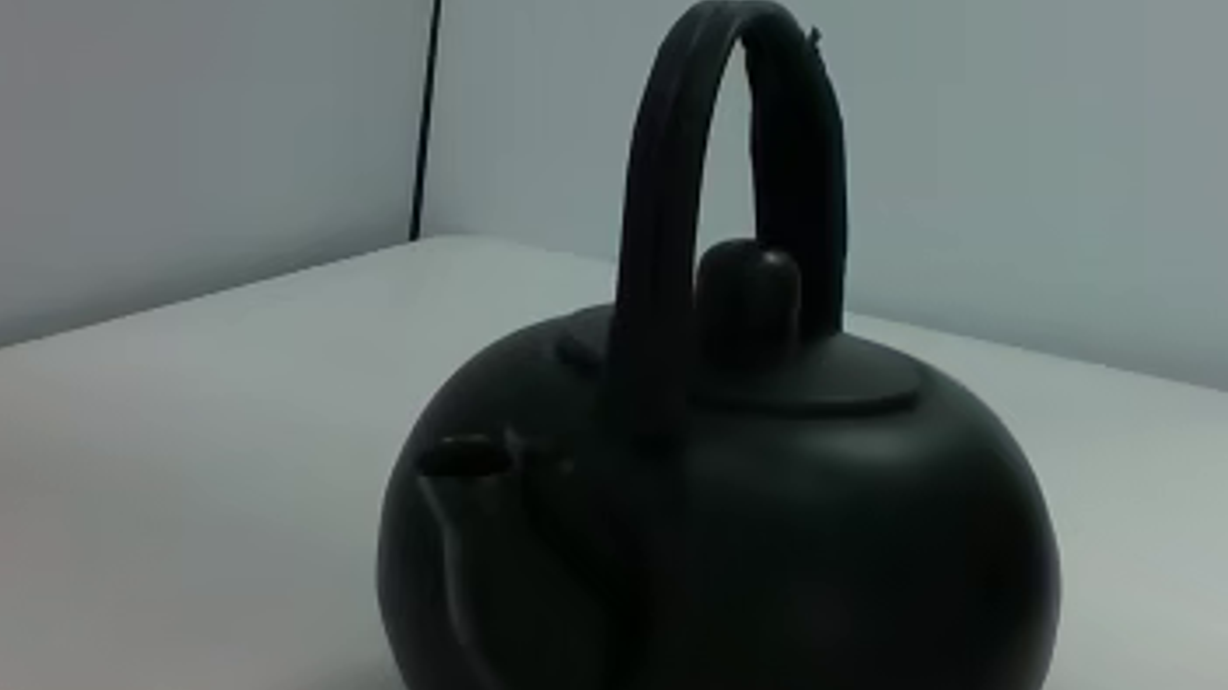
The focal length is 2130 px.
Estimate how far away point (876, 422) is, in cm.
38.5
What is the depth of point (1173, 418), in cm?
76.0
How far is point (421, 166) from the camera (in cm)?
93.8
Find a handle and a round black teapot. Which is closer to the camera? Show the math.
Handle: at (795, 110), depth ≈ 43.3 cm
Round black teapot: at (718, 558), depth ≈ 36.3 cm
Depths: 36.3 < 43.3
Answer: round black teapot
